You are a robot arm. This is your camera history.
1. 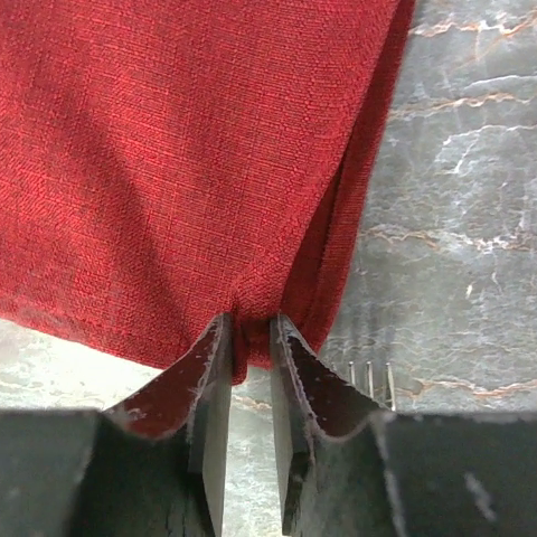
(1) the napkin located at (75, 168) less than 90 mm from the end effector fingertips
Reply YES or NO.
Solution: YES
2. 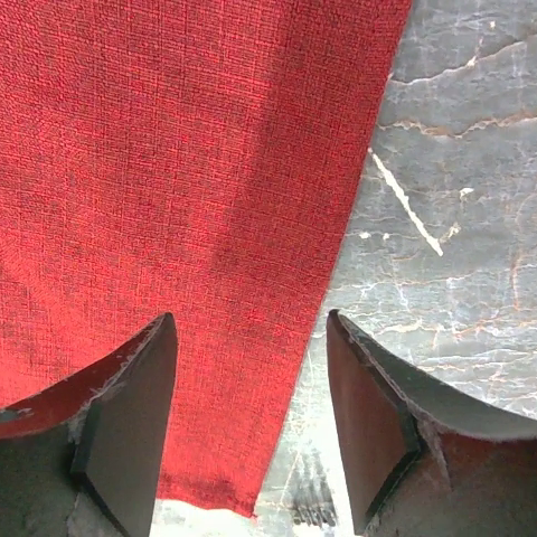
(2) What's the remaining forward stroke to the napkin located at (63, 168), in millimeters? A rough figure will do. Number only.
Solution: 43
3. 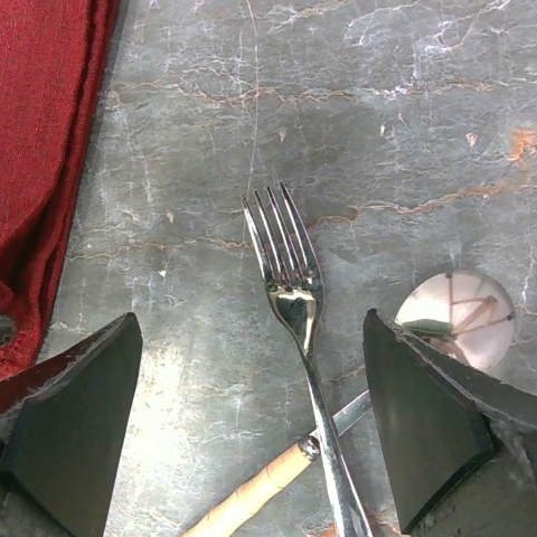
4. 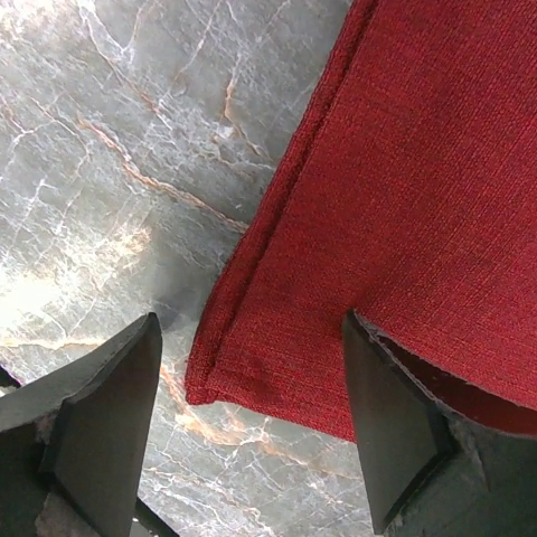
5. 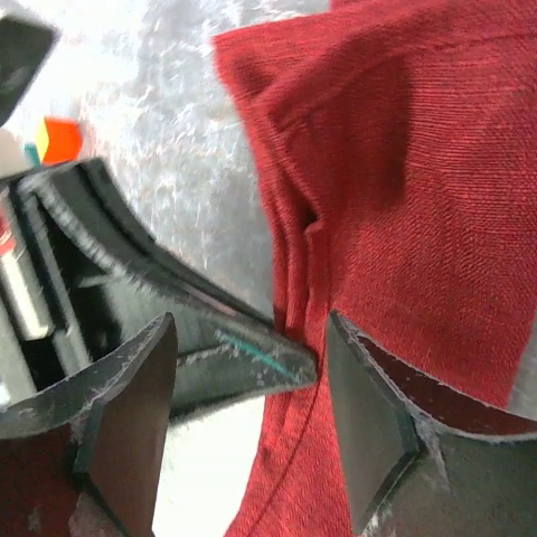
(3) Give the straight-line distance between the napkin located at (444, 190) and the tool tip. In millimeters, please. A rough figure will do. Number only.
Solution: 71
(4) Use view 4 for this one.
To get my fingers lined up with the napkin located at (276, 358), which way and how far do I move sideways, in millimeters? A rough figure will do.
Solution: right: 8
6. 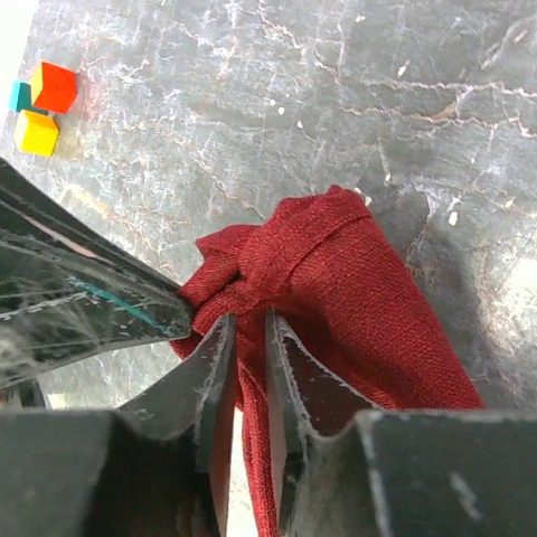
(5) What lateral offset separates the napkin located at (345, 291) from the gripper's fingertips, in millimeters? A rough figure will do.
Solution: right: 25
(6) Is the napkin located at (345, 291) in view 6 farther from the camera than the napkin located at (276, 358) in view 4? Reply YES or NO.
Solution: NO
